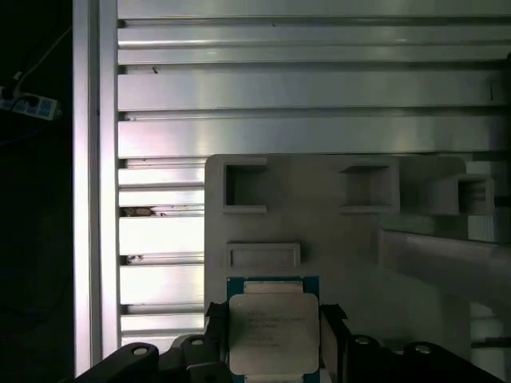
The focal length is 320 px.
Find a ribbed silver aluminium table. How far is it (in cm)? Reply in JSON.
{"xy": [160, 136], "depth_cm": 26.2}
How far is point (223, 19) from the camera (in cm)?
26.7
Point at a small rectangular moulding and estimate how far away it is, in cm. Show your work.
Pixel: (263, 255)
Opposite edges: (228, 255), (300, 255)
Apparent span = 300 - 228 = 72 px
True span ≈ 5.5 cm
Depth = focal length * true span / apparent span = 320 * 5.5 / 72 = 24.4 cm
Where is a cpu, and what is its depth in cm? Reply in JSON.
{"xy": [274, 333], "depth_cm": 14.2}
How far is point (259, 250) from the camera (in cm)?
24.4
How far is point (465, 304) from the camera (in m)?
0.259
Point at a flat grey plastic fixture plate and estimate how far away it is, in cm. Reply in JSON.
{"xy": [319, 239], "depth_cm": 25.6}
